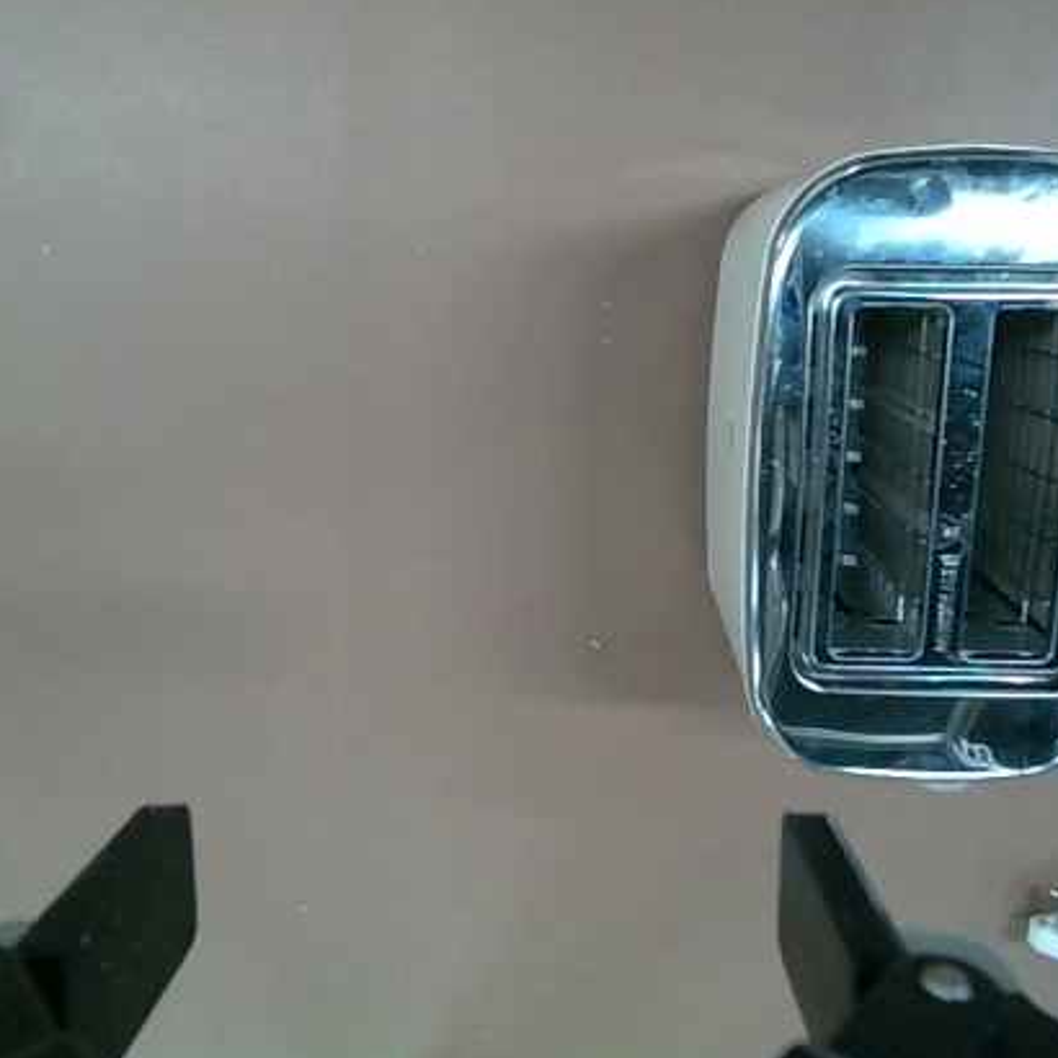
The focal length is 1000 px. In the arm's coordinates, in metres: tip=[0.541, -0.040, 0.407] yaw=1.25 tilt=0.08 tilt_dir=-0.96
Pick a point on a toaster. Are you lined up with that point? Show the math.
Toaster: at (943, 494)
Where the gripper would land: (571, 444)
Offset right in the image ≈ 0.148 m
Offset up in the image ≈ 0.009 m (as if seen from straight overhead; perspective puts the point's pixel below the landing spot)
Image right, in the arm's axes = (cos(yaw), sin(yaw)) = (cos(1.25), sin(1.25)) = (0.315, 0.949)
Image up, in the arm's axes = (-sin(yaw), cos(yaw)) = (-0.949, 0.315)
Move = offset right × image right + offset up × image up = 0.148 × (0.315, 0.949) + 0.009 × (-0.949, 0.315) = (0.038, 0.143) m
New position = tip + move = (0.541, -0.040) + (0.038, 0.143) = (0.579, 0.103) m
Length of the move = √(0.038² + 0.143²) = 0.148 m
Lined up (within 0.02 m)? 0.148 ≥ 0.02, so no
